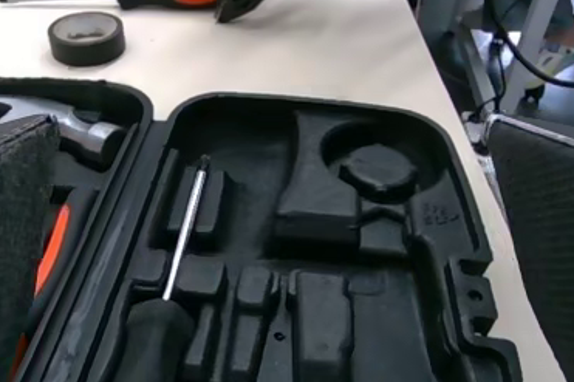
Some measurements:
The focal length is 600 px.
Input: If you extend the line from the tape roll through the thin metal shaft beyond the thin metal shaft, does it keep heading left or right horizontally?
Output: right
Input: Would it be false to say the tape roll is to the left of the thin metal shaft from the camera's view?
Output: no
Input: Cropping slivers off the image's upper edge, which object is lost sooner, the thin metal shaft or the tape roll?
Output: the tape roll
